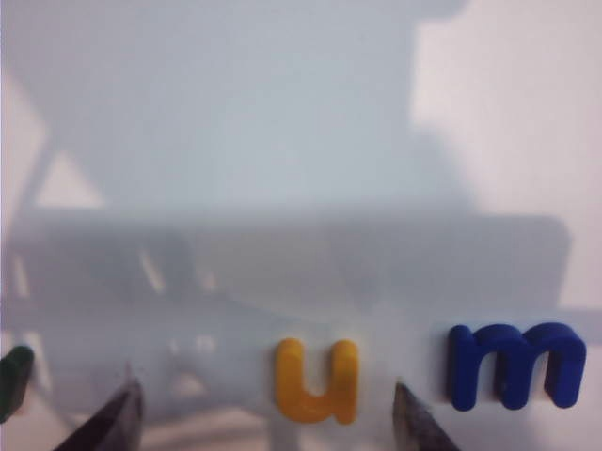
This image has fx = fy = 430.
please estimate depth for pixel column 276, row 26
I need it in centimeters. 8.9
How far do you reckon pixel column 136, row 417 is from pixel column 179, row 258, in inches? 1.4
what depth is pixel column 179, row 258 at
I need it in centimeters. 10.8
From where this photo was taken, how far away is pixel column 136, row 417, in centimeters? 9.3
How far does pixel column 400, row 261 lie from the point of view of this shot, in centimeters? 10.6
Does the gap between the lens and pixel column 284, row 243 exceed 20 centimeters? No
